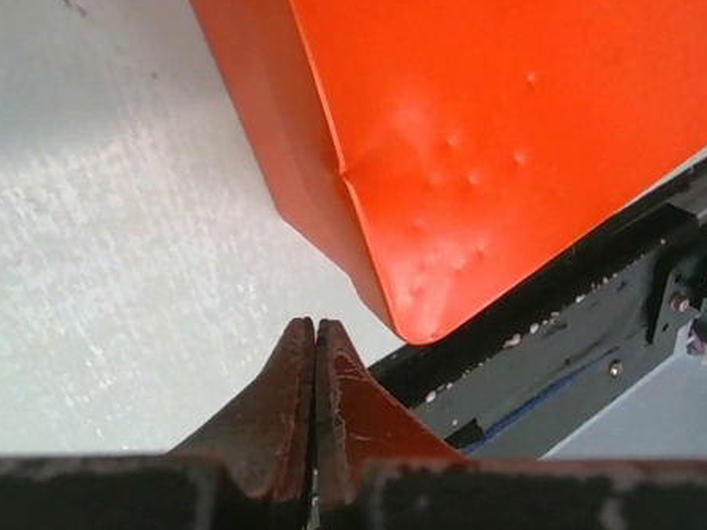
pixel (559, 429) z distance from camera: 41.9 cm
pixel (389, 529) depth: 3.2 cm
pixel (204, 62) distance from viewpoint: 17.2 cm
direct distance pixel (204, 62)–pixel (521, 121): 8.1 cm
